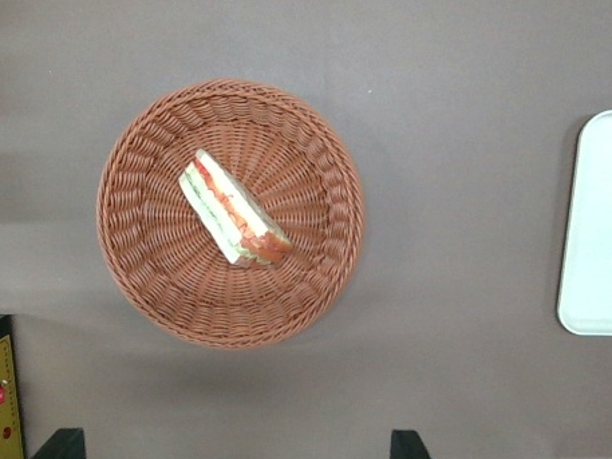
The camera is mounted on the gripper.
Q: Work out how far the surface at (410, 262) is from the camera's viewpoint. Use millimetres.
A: roughly 634 mm
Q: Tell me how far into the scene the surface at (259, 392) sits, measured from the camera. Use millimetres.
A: roughly 646 mm
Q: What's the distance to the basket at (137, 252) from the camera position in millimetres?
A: roughly 597 mm
